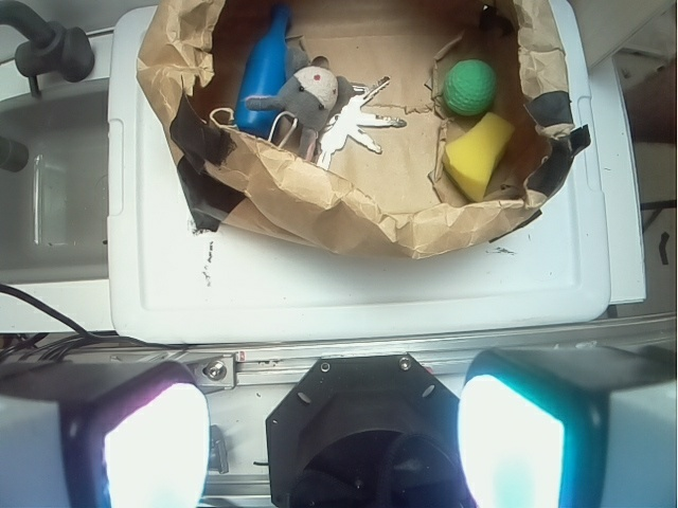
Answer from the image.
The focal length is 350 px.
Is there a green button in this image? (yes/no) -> No
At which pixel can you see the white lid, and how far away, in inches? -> <371, 285>, 11.0 inches
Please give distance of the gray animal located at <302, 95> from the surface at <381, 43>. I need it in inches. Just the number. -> 4.3
